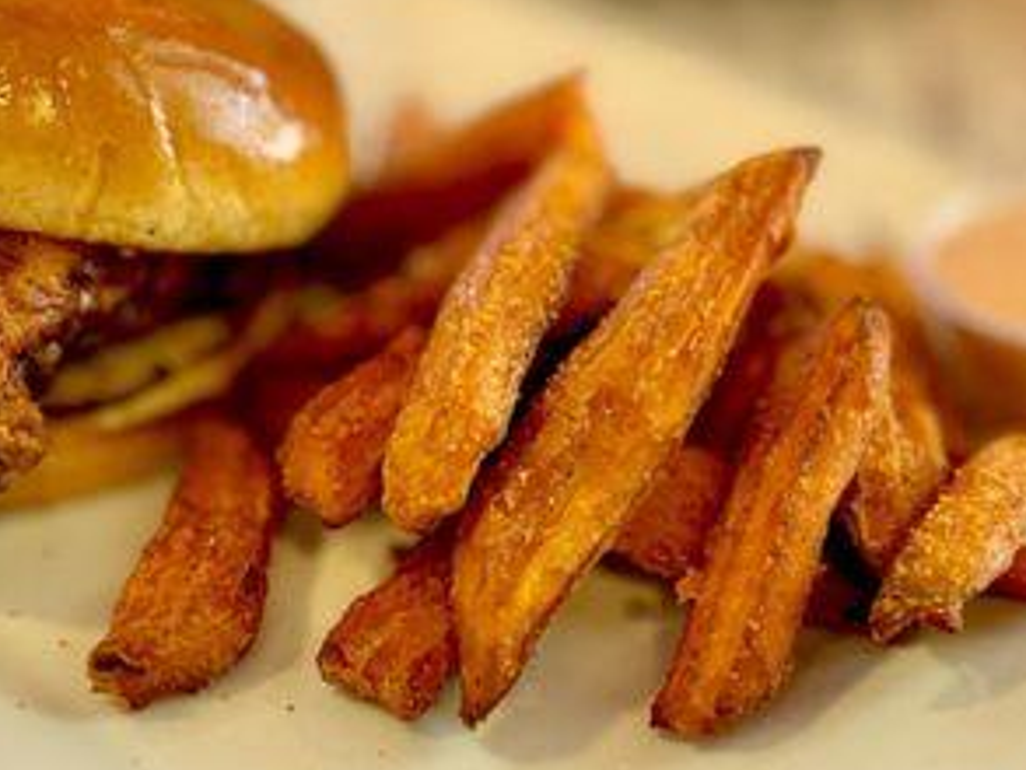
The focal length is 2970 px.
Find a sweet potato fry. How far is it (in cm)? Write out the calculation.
Position in the image: (614, 425)
Endpoints: (467, 719), (789, 152)
Size in the image = √((789 - 467)² + (719 - 152)²) = 652 px
Real size ≈ 9.9 cm
Depth = focal length · real size / size in the image = 2970 · 9.9 / 652 = 45.1 cm
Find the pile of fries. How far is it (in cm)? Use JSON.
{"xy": [583, 435], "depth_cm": 44.9}
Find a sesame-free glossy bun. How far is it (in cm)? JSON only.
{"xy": [15, 57], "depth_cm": 47.3}
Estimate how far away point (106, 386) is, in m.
0.504
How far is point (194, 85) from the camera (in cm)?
49.0
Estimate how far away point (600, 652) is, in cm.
47.5
